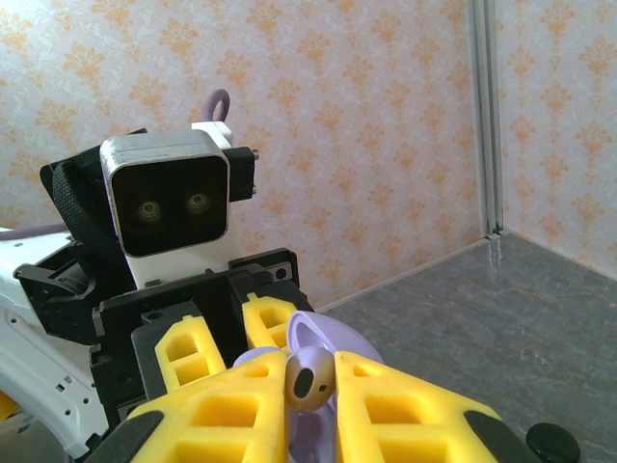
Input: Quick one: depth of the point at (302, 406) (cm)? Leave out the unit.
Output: 8.6
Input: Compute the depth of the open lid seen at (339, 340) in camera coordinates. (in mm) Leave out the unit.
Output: 111
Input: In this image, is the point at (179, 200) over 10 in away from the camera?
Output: nope
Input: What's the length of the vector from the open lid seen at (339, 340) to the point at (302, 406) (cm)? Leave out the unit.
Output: 2.8
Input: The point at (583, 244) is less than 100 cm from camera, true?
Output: yep
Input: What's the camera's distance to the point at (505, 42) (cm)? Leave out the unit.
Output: 70.2
